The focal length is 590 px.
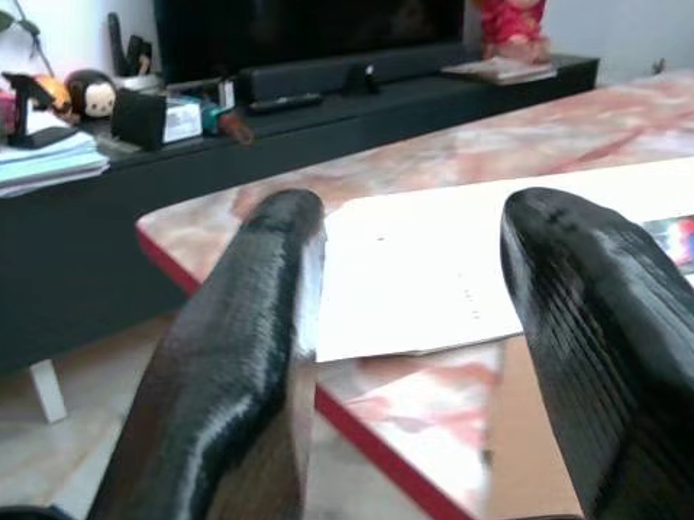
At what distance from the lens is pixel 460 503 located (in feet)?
0.65

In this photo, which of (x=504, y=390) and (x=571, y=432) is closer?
(x=571, y=432)

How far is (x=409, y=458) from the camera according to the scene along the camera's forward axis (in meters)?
0.22

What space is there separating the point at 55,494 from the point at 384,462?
104.6 cm

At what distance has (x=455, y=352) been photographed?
0.27 m

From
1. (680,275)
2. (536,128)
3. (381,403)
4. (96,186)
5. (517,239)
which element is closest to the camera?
(680,275)

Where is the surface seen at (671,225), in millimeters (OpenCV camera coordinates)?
(177, -19, 319)

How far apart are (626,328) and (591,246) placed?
0.044 ft

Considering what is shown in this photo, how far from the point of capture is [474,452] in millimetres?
216

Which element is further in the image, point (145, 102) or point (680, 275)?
point (145, 102)

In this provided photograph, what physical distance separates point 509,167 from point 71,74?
1100mm

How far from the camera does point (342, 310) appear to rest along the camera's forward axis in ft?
0.85

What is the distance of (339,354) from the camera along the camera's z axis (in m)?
0.25

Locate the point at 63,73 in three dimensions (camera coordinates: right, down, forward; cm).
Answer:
(-62.6, -41.2, 126.8)

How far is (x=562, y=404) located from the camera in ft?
0.26

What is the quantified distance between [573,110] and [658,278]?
2.175 feet

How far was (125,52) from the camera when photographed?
4.325ft

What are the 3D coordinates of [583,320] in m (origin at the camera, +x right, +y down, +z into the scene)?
(0.028, 0.007, 0.069)

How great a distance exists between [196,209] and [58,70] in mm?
1052

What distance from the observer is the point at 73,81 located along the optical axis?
122.3cm

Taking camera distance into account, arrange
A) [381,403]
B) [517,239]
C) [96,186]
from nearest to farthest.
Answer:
[517,239] < [381,403] < [96,186]

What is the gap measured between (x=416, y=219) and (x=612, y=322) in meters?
0.25

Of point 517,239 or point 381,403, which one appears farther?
point 381,403
